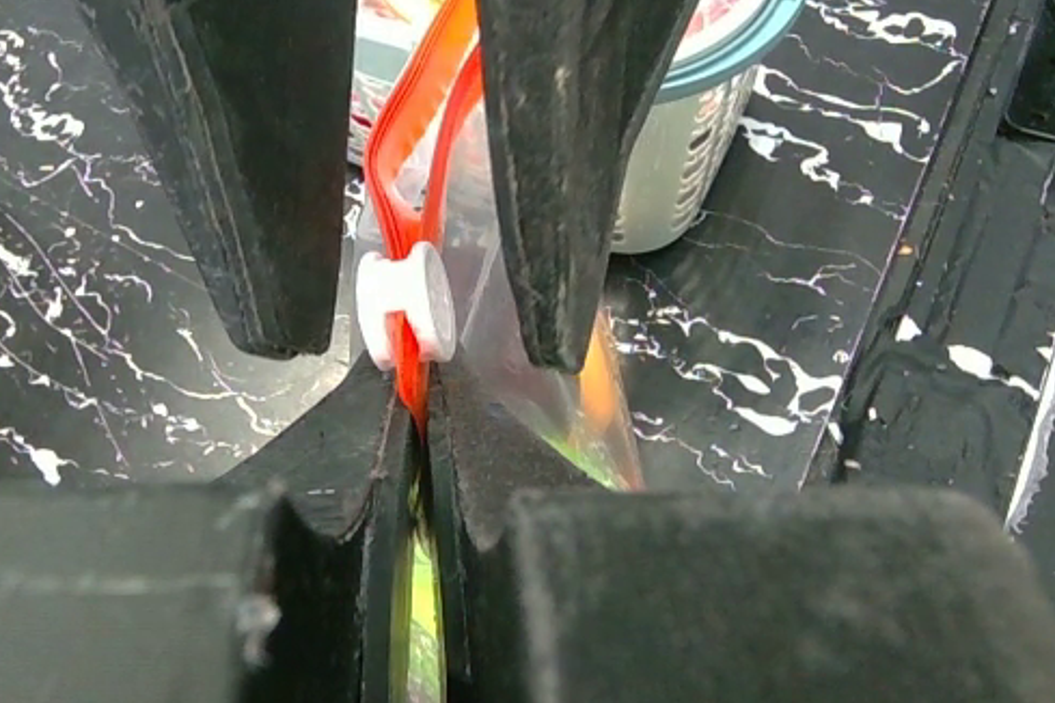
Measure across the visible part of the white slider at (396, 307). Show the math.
Real size ≈ 1.3 cm
Opposite edges: (356, 314), (450, 298)
Size in the image = √((450 - 356)² + (314 - 298)²) = 95 px
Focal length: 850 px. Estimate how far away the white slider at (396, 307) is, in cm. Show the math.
Depth = focal length · real size / size in the image = 850 · 1.3 / 95 = 11.6 cm
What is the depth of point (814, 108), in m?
0.466
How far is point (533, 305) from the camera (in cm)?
9.0
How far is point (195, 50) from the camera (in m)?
0.091
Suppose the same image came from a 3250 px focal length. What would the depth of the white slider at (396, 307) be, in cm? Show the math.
Depth = focal length · real size / size in the image = 3250 · 1.3 / 95 = 44.5 cm
